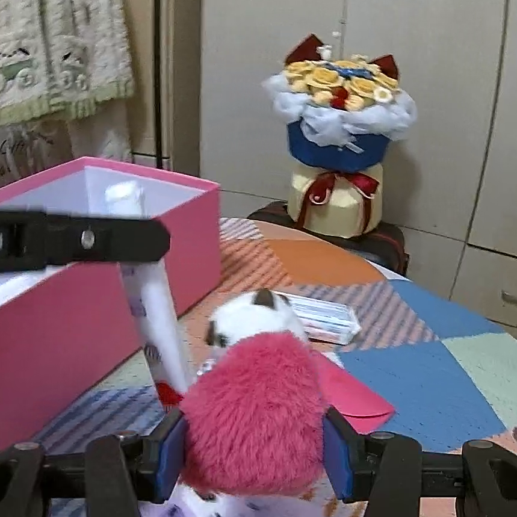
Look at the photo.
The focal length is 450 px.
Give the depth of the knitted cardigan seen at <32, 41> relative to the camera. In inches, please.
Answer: around 33.8 inches
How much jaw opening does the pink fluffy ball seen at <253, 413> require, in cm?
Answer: around 4.2 centimetres
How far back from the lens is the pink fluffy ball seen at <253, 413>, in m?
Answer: around 0.127 metres
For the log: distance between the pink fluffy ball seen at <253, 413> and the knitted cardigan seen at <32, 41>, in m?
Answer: around 1.145 metres
